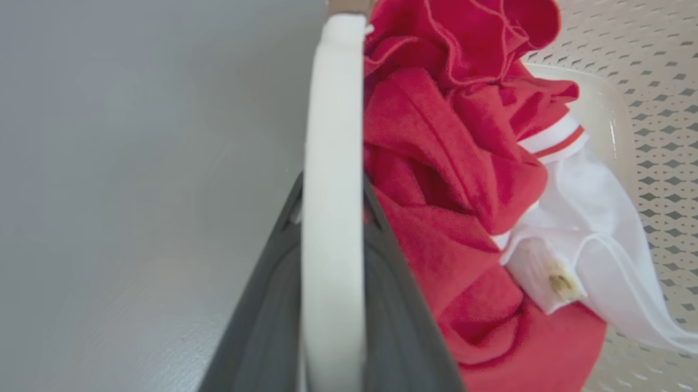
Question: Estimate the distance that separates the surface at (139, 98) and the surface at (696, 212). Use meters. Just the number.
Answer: 0.355

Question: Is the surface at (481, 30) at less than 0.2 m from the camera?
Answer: yes

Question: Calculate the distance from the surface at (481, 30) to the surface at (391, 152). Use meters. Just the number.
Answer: 0.054

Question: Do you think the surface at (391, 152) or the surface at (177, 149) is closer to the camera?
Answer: surface at (391, 152)

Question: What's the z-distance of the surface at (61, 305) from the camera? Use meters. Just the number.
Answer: 0.193

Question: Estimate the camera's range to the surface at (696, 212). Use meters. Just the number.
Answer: 0.228

